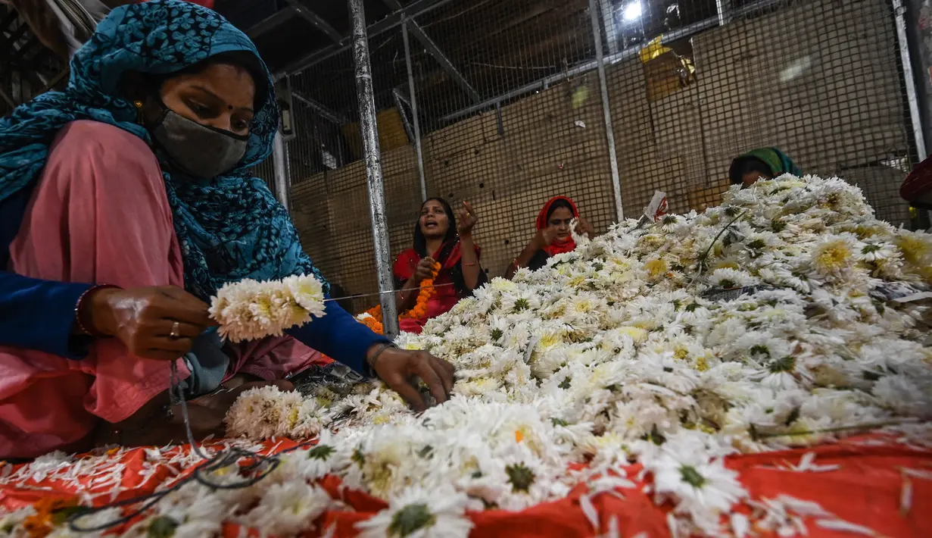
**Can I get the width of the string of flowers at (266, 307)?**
approximately 61 mm

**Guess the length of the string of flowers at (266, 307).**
approximately 127 mm

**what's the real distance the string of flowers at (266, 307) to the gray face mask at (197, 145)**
approximately 381 mm

